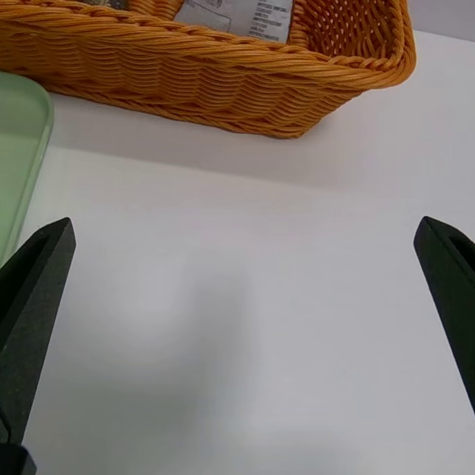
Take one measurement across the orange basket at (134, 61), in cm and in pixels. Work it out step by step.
Actual size: about 25.7 cm
Opposite edges: (1, 69), (412, 69)
Size in the image = 412 - 1 = 411 px
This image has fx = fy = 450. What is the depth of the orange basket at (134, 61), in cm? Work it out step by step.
Distance from the camera = focal length * actual size / size in the image = 450 * 25.7 / 411 = 28.1 cm
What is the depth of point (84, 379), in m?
0.22
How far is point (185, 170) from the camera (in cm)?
30.2
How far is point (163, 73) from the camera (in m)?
0.27
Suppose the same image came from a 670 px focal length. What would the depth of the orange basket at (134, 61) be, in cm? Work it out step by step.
Distance from the camera = focal length * actual size / size in the image = 670 * 25.7 / 411 = 41.9 cm
